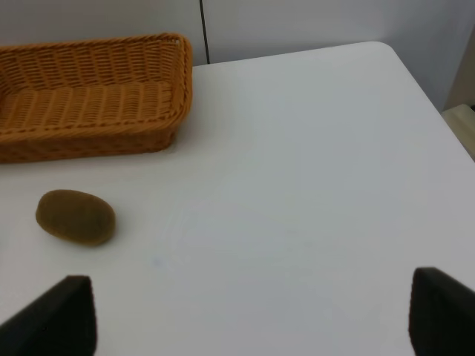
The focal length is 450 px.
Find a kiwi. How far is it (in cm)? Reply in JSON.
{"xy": [75, 216], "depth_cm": 43.0}
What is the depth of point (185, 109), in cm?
51.0
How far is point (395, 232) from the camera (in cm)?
44.2
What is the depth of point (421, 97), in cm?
58.8
